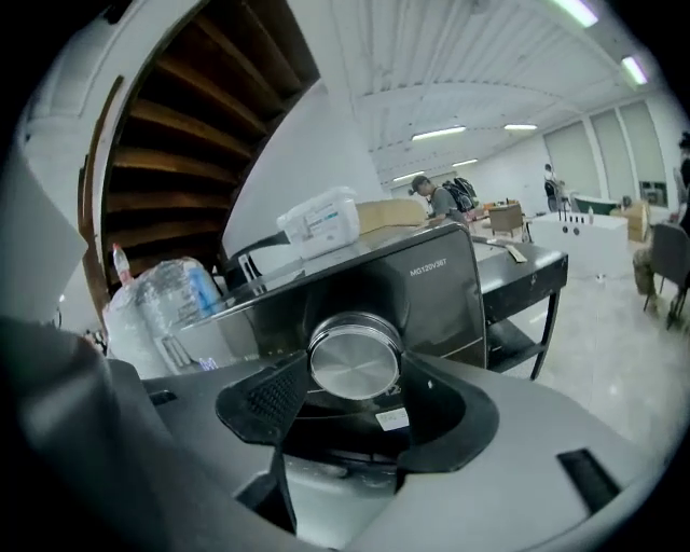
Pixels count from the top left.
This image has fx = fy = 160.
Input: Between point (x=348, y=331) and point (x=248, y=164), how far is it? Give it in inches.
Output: 75.7 in
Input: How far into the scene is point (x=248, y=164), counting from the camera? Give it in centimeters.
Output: 127.2 cm
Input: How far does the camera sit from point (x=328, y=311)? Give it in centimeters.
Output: 10.7 cm
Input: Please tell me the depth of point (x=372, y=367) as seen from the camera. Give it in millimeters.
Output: 100 mm
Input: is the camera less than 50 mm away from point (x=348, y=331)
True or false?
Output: false
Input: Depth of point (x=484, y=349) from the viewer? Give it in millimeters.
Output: 104 mm
